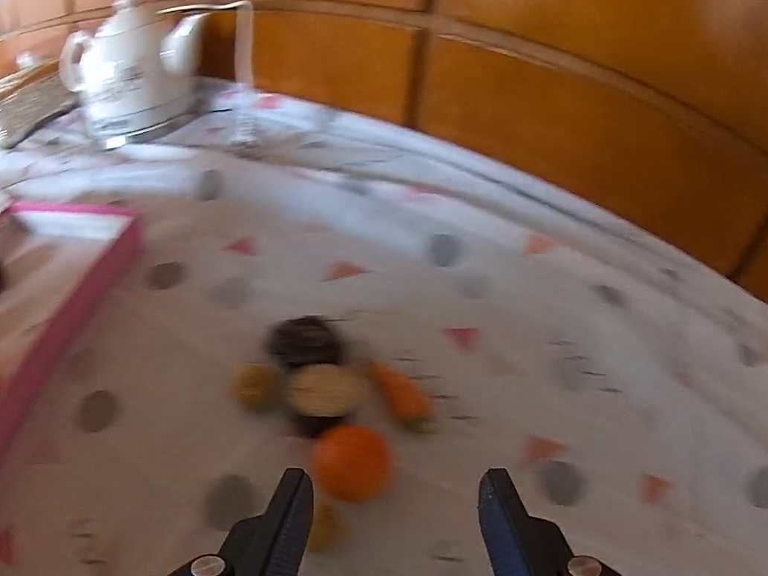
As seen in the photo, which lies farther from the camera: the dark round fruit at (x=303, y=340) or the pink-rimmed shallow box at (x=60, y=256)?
The pink-rimmed shallow box
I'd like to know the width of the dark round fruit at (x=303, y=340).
1.7 in
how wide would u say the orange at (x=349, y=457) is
1.6 in
